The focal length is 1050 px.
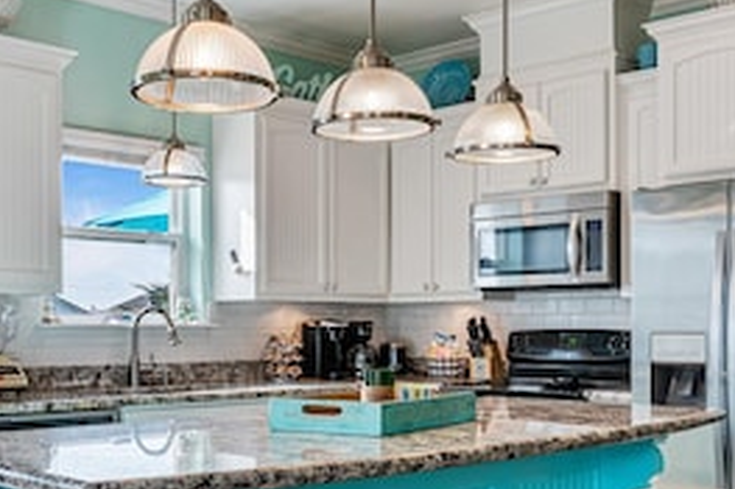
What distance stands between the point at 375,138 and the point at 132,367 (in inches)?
90.7

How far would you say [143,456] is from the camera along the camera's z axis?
76.8 inches

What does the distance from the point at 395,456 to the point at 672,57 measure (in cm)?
306

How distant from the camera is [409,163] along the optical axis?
582 centimetres

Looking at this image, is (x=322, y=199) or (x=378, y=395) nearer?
(x=378, y=395)

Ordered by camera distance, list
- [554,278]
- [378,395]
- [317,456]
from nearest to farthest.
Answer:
[317,456], [378,395], [554,278]

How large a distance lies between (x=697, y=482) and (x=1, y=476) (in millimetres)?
2962

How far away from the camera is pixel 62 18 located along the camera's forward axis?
4.80m

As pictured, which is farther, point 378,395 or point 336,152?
point 336,152

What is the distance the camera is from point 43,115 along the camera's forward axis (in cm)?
431

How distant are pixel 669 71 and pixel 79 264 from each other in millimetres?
2742

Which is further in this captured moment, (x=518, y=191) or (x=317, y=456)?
(x=518, y=191)

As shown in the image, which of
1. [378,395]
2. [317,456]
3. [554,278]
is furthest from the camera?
[554,278]

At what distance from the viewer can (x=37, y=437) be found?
92.7 inches

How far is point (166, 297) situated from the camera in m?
5.17

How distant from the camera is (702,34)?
4.44 metres

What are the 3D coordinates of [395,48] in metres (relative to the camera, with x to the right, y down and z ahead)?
(0.15, -1.10, 6.11)

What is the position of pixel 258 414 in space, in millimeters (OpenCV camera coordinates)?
(-294, 459, 2765)

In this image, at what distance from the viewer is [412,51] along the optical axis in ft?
20.2

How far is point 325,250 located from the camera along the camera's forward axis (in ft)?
18.2

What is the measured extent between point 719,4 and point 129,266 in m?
2.87

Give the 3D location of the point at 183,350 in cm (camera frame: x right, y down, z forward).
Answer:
(-93, 54, 520)

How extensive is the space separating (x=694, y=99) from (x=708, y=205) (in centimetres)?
55
